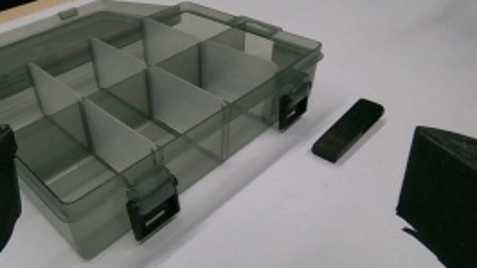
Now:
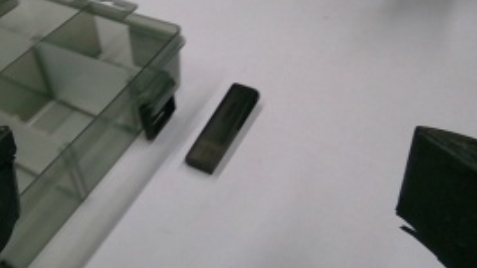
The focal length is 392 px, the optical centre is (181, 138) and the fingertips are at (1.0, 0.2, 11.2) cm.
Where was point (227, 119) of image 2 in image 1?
[353, 123]
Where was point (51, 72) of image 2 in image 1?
[207, 66]
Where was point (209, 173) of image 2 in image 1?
[332, 162]
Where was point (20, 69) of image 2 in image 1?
[180, 62]
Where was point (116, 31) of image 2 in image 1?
[261, 45]
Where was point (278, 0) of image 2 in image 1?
[406, 46]
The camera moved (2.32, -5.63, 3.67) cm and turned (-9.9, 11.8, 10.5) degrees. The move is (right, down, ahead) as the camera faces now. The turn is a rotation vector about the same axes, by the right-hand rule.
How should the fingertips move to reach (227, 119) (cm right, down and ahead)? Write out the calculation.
Match in image 1: (353, 123)
Lens distortion: small
With the camera's turn undone = (353, 123) rotated by (9.9, -11.8, -10.5) degrees = (256, 34)
Parallax in y = 34 - 119 = -85 px
Pixels from centre = 34 - 138 = -104 px
Depth = (focal length * move down - pixels from centre * move ahead) / parallax = (392 * (-5.63) - (-104) * 3.67) / (-85) = (-2206.96 - (-381.68)) / (-85) = -1825.28 / (-85) = 21.5 cm
Right of the camera = (x - centre x) * depth / focal length = (227 - 181) * 21.5 / 392 = 2.5 cm
Down from the camera = (y - centre y) * depth / focal length = (119 - 138) * 21.5 / 392 = -1.0 cm
Offset = (right, down, depth) - fingertips = (2.5, -1.0, 21.5) - (1.0, 0.2, 11.2) = (1.5, -1.2, 10.3) cm
Between the fingers? no
